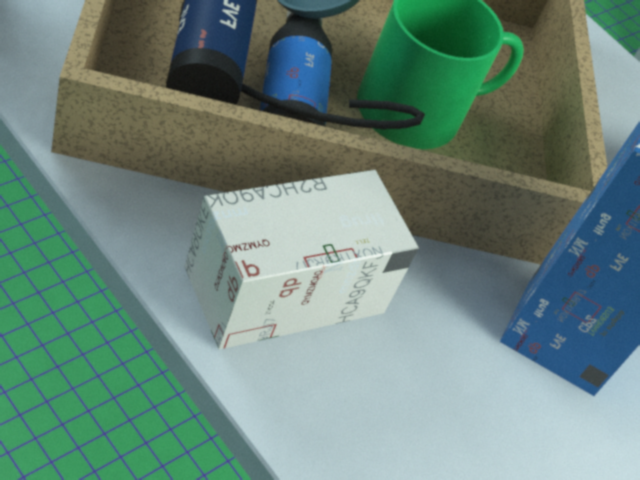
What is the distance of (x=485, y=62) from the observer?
82.8cm

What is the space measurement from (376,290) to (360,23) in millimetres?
318

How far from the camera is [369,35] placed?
37.79 inches

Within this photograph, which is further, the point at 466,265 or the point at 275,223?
the point at 466,265

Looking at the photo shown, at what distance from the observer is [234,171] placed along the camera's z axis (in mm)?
790

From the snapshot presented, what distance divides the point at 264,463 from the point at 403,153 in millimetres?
239

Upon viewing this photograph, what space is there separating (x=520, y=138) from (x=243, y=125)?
0.923ft

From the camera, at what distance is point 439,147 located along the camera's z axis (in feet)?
2.93

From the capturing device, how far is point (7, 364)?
54.60 inches

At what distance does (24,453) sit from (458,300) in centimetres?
72.2

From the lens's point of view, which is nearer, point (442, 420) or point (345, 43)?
point (442, 420)

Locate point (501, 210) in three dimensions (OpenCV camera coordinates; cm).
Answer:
(13.3, -2.2, 80.2)

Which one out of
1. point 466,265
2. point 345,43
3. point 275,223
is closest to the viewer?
point 275,223

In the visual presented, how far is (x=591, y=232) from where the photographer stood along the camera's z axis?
68.6 cm

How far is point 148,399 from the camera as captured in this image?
55.45 inches

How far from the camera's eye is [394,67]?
83.9 cm

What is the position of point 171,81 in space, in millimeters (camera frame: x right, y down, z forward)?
(-105, -112, 773)

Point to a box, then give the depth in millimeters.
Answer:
(297, 256), 686 millimeters
